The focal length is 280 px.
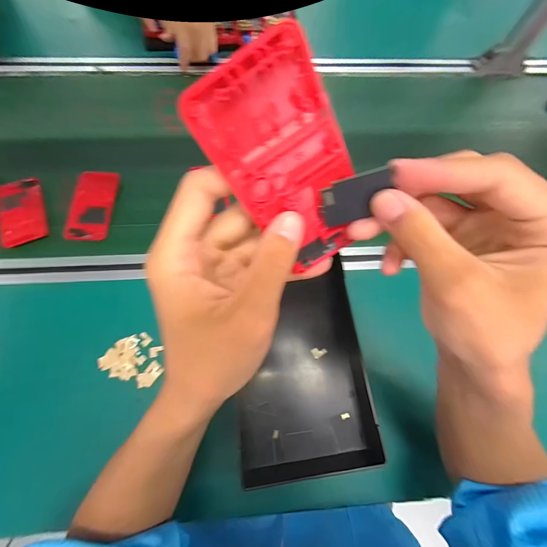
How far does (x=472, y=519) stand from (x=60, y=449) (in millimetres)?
779

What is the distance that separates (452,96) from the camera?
66.4cm

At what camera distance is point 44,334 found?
24.81 inches

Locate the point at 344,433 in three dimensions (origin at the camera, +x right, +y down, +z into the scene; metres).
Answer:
(0.090, 0.202, 0.349)

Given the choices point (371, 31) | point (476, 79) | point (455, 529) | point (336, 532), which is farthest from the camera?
point (371, 31)

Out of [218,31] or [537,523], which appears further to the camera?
[218,31]

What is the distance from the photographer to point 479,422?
0.21m

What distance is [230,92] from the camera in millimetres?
115

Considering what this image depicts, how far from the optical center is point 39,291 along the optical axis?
24.54 inches

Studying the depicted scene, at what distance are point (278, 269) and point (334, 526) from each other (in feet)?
1.34

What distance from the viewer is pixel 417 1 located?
0.80 meters

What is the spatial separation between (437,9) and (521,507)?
1126 mm

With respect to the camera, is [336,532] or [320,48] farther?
[320,48]

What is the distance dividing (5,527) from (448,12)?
1578 millimetres

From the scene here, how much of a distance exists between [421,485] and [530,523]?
15.4cm

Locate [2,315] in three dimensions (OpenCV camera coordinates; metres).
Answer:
(-0.550, 0.085, 0.563)

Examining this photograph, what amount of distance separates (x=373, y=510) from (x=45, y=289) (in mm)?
775

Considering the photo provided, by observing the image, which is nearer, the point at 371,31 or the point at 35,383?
the point at 35,383

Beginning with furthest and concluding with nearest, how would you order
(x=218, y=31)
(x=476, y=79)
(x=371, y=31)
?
(x=371, y=31)
(x=476, y=79)
(x=218, y=31)

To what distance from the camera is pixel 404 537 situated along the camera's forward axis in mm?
407

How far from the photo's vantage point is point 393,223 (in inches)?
5.99

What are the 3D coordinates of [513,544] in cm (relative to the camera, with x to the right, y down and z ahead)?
(17.5, 19.8, 20.2)

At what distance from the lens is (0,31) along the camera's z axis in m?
0.68
